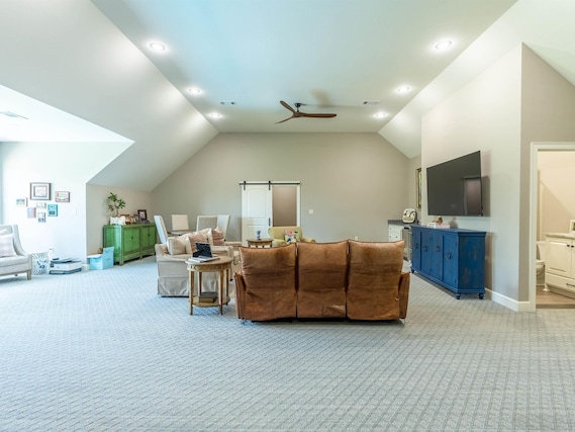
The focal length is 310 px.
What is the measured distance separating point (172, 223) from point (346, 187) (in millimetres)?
5251

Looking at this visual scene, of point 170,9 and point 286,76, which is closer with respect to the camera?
point 170,9

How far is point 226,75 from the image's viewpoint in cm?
513

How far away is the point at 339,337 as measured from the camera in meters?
3.15

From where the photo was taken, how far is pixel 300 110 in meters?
6.96

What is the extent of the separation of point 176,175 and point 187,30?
5.97 meters

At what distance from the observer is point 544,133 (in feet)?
12.6

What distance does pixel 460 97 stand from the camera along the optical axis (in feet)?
16.7

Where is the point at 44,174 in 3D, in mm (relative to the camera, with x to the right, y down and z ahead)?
(-5208, -889, 6684)

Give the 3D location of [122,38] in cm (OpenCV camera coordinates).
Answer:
(-216, -232, 408)

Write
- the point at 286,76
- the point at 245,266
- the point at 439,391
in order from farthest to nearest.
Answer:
1. the point at 286,76
2. the point at 245,266
3. the point at 439,391

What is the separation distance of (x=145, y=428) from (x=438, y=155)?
5884 mm

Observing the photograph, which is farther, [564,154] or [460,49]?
[564,154]

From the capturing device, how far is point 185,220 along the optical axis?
359 inches

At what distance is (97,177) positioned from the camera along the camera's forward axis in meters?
6.74

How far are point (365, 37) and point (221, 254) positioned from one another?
3.93 metres

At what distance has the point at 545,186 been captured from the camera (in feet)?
17.7

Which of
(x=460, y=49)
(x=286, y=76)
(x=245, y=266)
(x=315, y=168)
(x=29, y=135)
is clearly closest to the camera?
(x=245, y=266)

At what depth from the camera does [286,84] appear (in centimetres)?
547

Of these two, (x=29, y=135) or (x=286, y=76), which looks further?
(x=29, y=135)

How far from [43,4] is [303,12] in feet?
8.68

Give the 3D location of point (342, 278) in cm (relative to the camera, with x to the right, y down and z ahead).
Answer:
(61, 70, 343)

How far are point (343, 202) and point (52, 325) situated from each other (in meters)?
7.31
